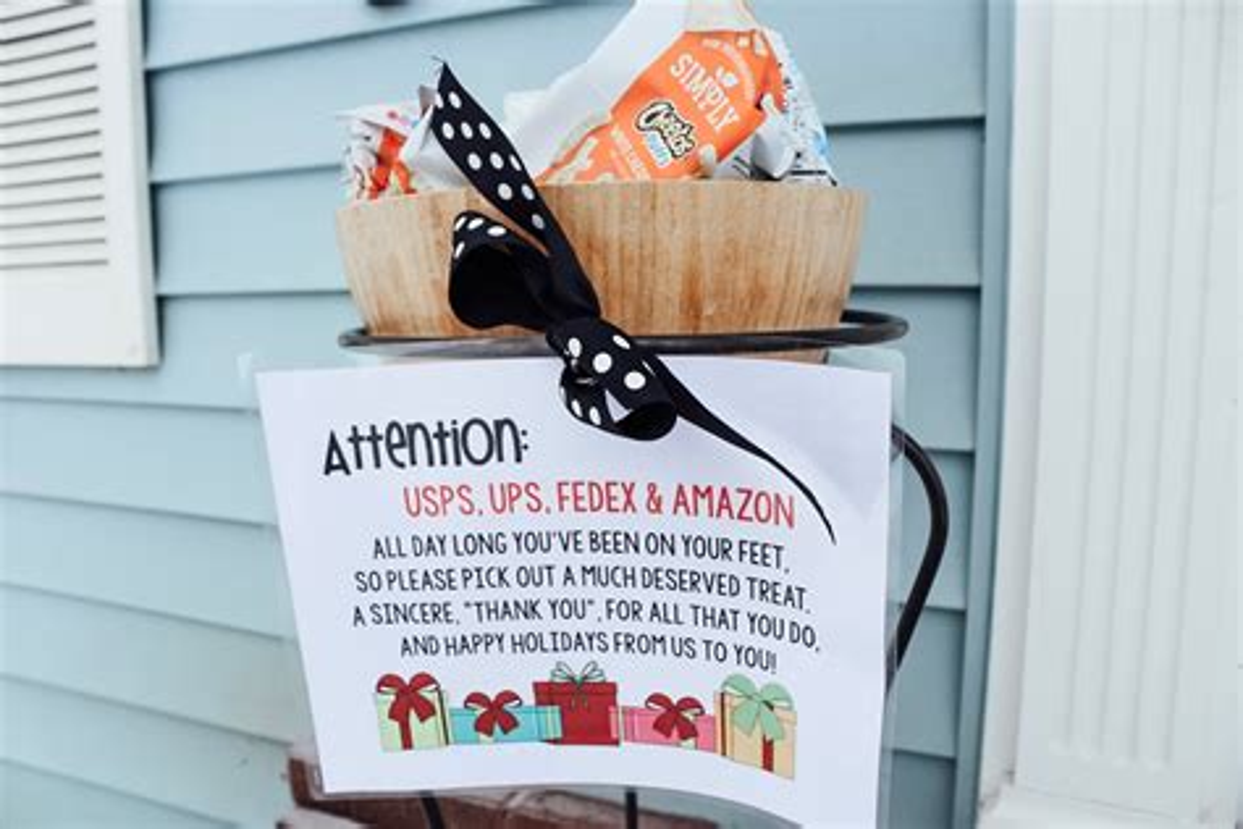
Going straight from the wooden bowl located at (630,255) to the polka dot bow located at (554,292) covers 39 mm.
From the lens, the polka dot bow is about 544 mm away.
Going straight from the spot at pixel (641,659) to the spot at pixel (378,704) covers 143 mm.
